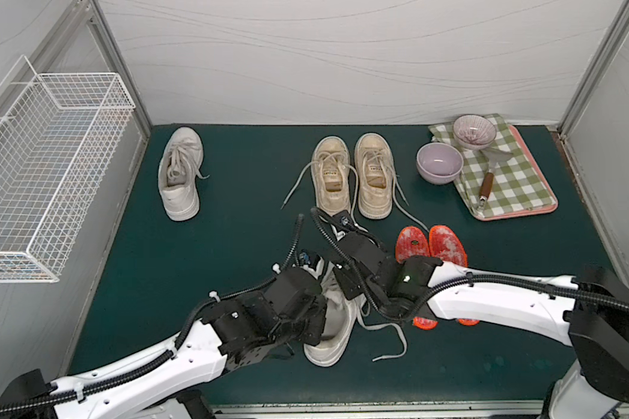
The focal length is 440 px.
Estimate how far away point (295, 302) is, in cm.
61.3
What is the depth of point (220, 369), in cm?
54.3
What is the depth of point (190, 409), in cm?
64.9
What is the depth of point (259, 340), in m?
0.57
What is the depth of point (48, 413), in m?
0.45
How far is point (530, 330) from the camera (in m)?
0.51
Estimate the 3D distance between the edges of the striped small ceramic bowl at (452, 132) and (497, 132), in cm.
11.7
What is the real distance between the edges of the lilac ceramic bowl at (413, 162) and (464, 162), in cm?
12.5
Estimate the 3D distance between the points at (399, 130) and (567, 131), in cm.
48.3
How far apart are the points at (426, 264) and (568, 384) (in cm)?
23.8
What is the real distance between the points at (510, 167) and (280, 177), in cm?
59.6
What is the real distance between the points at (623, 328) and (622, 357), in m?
0.04
